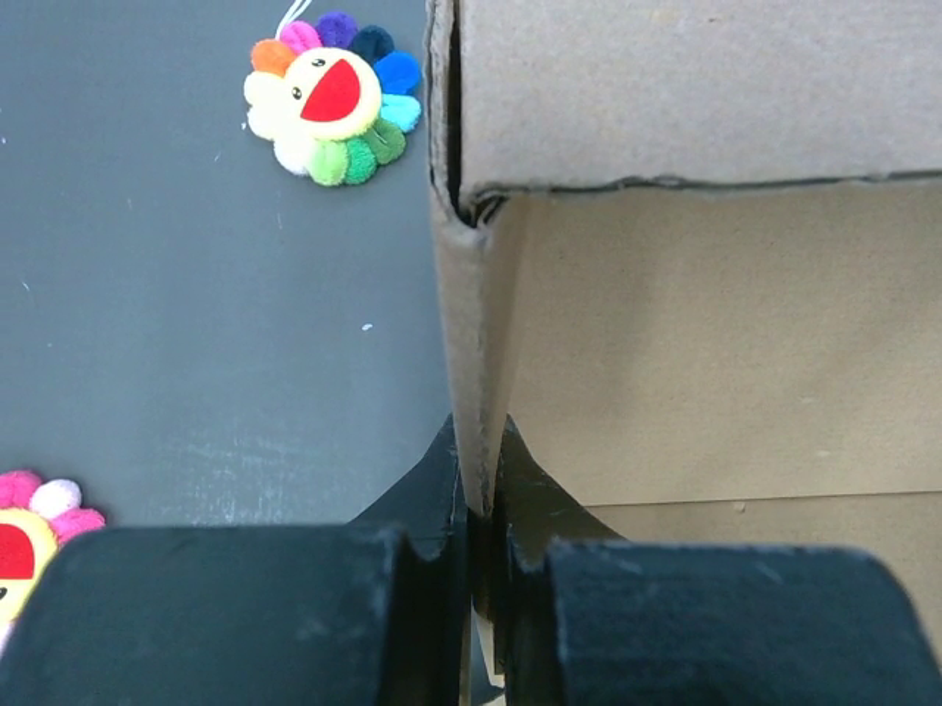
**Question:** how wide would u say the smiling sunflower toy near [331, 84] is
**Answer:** Probably around 7 centimetres.

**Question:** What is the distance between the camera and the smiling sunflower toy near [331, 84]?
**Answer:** Close to 23 centimetres.

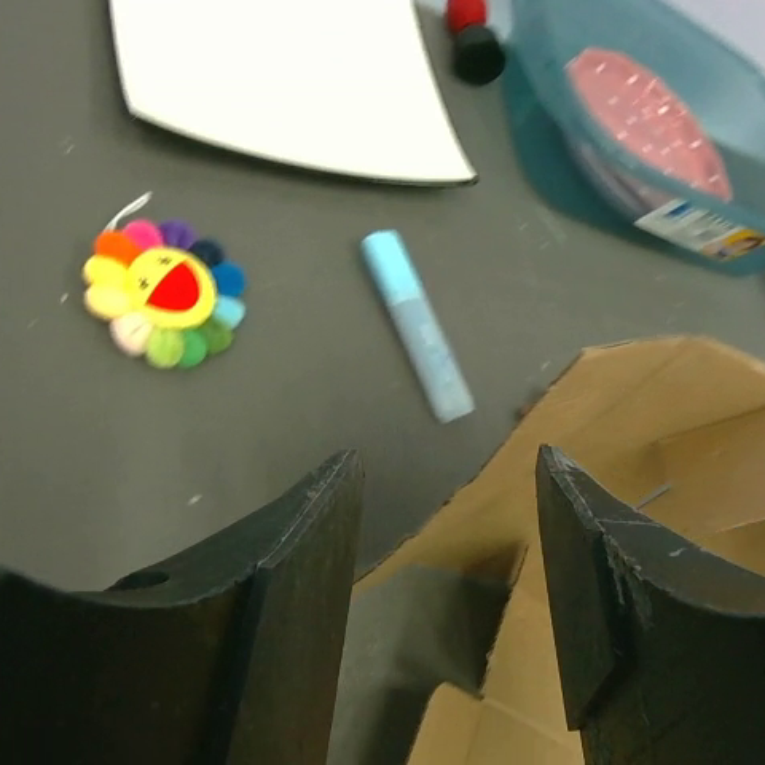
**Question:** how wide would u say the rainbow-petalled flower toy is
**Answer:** Probably around 7 centimetres.

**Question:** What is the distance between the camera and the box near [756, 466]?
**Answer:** Close to 22 centimetres.

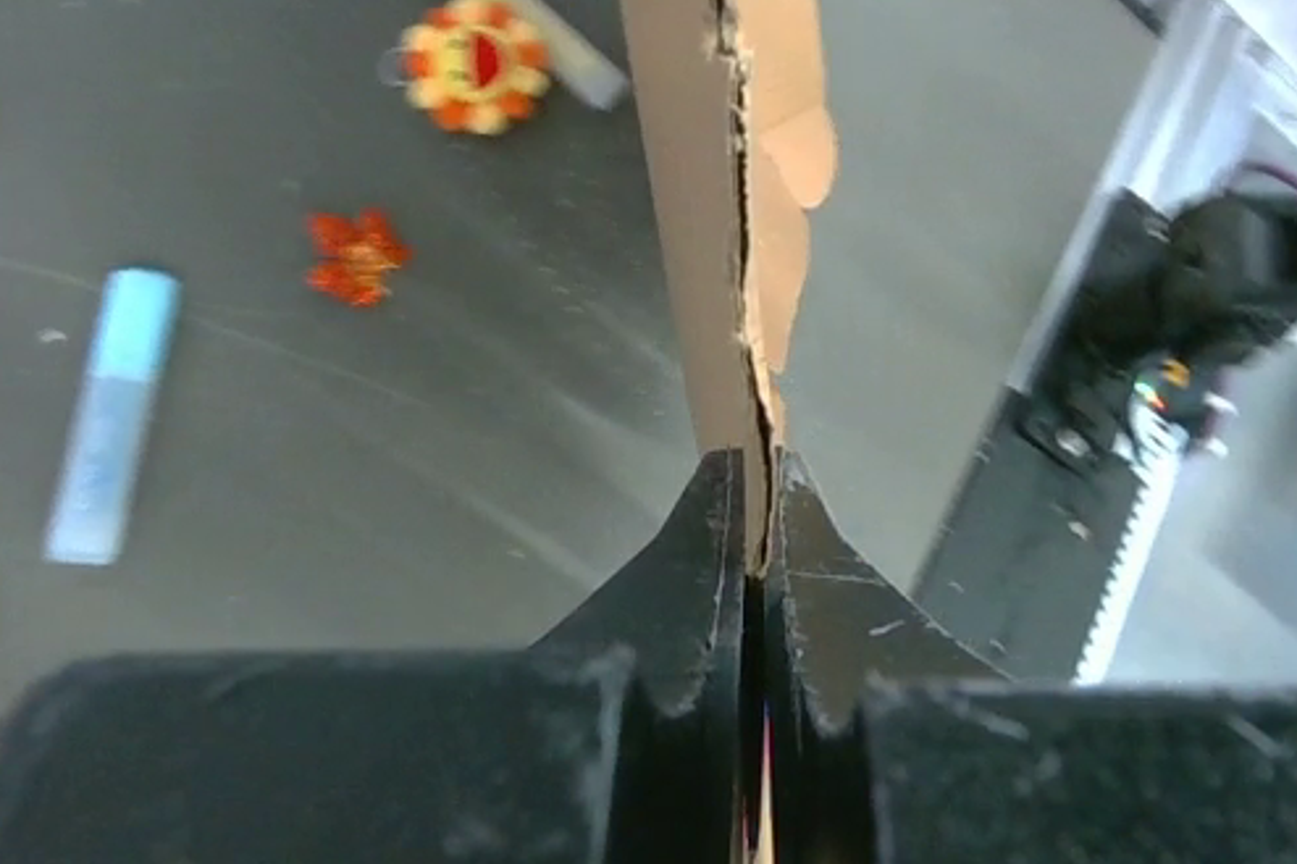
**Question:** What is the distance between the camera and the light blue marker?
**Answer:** Close to 42 centimetres.

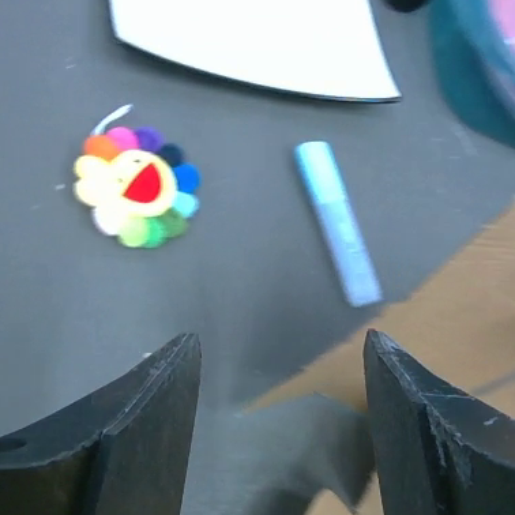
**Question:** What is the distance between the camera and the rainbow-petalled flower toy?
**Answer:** Close to 30 centimetres.

